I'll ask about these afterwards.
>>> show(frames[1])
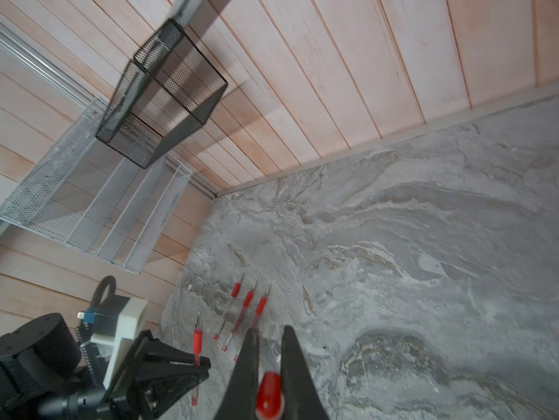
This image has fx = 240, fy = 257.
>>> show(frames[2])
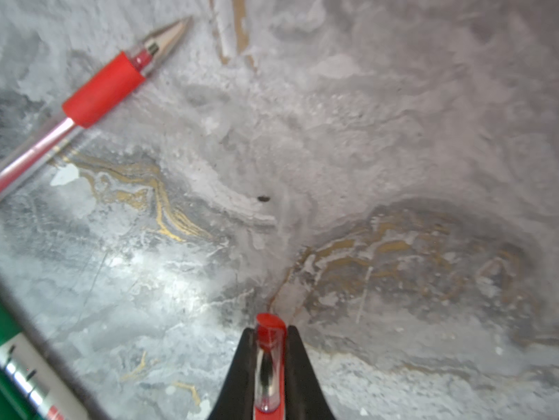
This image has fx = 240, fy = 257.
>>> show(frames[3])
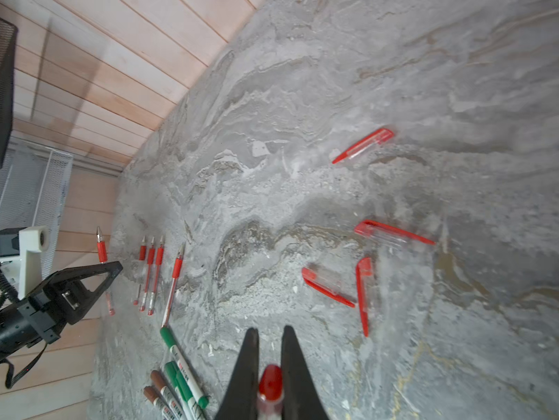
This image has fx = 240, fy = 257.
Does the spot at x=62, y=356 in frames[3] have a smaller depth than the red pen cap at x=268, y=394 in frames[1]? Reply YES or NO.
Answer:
NO
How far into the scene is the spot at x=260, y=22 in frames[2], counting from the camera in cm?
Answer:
8.7cm
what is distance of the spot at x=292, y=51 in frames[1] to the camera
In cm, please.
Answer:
42.6cm
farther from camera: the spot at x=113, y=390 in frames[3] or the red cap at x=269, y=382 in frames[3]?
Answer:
The spot at x=113, y=390 in frames[3]
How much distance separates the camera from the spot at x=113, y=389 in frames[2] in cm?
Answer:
10.6cm
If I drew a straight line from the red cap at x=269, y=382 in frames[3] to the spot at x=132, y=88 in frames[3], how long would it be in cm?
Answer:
66.0cm
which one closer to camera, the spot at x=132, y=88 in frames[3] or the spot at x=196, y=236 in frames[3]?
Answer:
The spot at x=196, y=236 in frames[3]
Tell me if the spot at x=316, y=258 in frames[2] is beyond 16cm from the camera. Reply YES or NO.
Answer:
NO
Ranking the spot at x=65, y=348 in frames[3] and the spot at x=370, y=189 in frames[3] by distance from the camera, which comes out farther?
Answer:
The spot at x=65, y=348 in frames[3]
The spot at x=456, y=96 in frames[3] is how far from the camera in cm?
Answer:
16.2cm
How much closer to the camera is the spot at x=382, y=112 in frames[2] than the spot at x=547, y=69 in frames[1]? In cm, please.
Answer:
23.0cm
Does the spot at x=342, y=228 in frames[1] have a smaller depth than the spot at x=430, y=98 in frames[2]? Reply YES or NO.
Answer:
NO
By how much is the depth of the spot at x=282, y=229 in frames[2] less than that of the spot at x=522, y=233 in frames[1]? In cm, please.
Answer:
16.7cm
